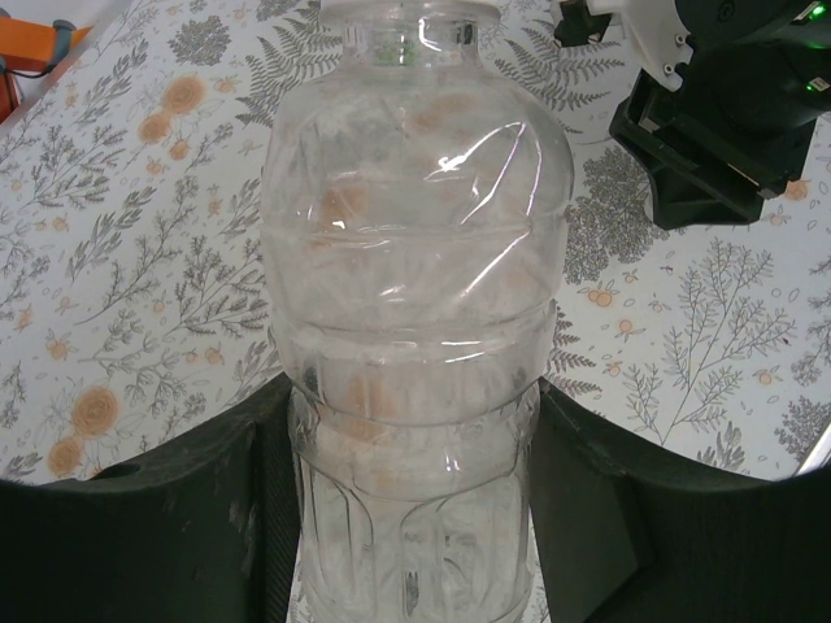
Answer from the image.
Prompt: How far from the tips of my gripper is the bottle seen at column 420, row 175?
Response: Around 2.8 inches, I'd say.

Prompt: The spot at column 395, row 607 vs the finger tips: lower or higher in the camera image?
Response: The spot at column 395, row 607 is lower in the camera image.

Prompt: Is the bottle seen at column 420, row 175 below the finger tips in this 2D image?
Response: No.

